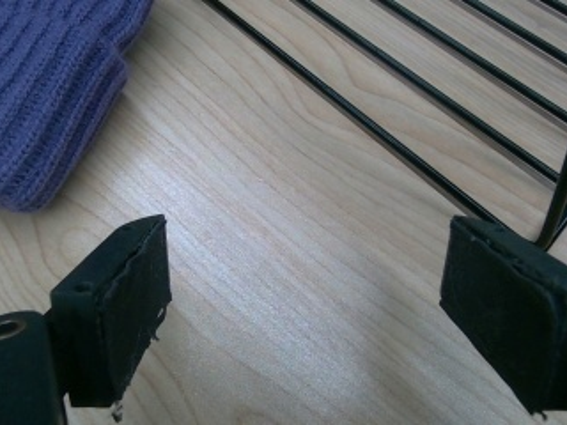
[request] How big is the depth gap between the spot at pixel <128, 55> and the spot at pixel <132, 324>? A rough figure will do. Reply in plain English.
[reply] Something like 0.09 m.
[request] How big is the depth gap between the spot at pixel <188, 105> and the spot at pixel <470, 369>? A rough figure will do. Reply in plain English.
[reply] Something like 0.03 m.
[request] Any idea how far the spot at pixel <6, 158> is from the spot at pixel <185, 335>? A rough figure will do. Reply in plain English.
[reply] About 0.07 m, straight-line.
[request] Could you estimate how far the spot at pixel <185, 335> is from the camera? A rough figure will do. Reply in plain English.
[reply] 0.11 m.
